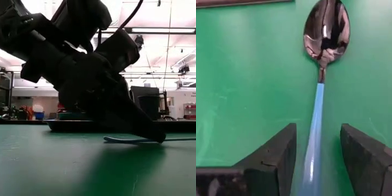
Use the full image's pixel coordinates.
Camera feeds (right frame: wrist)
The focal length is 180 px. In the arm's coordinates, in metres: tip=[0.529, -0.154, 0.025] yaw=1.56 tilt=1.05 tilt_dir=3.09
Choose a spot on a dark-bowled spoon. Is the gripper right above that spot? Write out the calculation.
Dark-bowled spoon: pixel (324, 49)
Where the gripper would land: (317, 137)
Gap right in the picture ≈ 0.008 m
Gap up in the picture ≈ 0.073 m
Picture right, in the arm's axes = (cos(yaw), sin(yaw)) = (cos(1.56), sin(1.56)) = (0.011, 1.000)
Picture up, in the arm's axes = (-sin(yaw), cos(yaw)) = (-1.000, 0.011)
Move = gap right × picture right + gap up × picture up = 0.008 × (0.011, 1.000) + 0.073 × (-1.000, 0.011) = (-0.073, 0.009) m
Target = tip + move = (0.529, -0.154) + (-0.073, 0.009) = (0.456, -0.145) m
Length of the move = √((-0.073)² + 0.009²) = 0.074 m
Lined up (within 0.02 m)? 0.074 ≥ 0.02, so no
